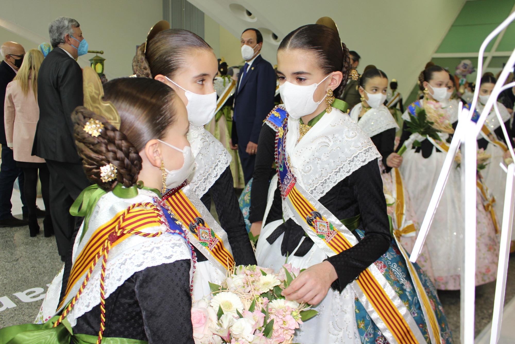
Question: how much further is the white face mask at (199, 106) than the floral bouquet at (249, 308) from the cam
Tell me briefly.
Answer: About 21.4 centimetres.

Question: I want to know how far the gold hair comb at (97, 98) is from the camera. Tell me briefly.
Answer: About 98.6 centimetres.

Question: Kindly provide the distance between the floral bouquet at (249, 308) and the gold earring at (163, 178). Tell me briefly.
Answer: Roughly 29.4 centimetres.

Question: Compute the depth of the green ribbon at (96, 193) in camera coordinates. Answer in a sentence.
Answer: That's 102.7 centimetres.

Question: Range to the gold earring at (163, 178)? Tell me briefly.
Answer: Roughly 107.1 centimetres.

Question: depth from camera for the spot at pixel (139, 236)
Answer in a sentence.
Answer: The depth is 97.2 centimetres.

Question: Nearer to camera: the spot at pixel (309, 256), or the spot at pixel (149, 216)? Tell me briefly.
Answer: Looks like the spot at pixel (149, 216).

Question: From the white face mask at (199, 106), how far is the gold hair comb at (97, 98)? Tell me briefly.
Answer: Looks like 37.6 centimetres.

